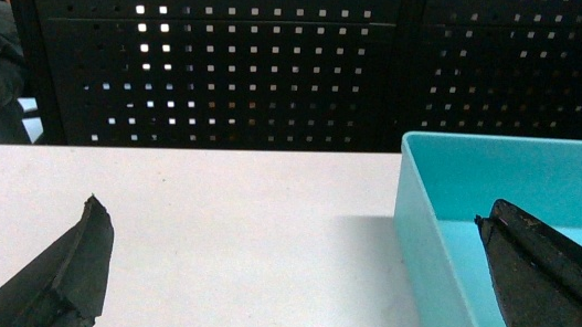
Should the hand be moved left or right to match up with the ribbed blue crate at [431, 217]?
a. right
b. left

a. right

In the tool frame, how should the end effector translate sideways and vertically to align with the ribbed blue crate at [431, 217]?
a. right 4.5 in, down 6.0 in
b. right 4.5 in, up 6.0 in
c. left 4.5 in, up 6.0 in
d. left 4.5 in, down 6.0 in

a. right 4.5 in, down 6.0 in

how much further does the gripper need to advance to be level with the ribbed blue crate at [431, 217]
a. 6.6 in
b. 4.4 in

a. 6.6 in

